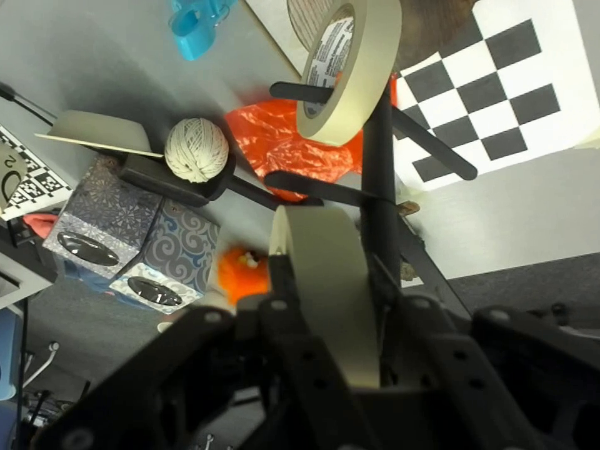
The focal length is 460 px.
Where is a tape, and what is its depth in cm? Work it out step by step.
Pixel: (315, 235)
Endpoints: (294, 206), (379, 364)
Size in pixels = √((379 - 294)² + (364 - 206)²) = 179 px
Physical size ≈ 6.6 cm
Distance = focal length × physical size / size in pixels = 460 × 6.6 / 179 = 17.0 cm
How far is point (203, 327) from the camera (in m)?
0.12
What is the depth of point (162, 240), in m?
0.69
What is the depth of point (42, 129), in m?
0.68
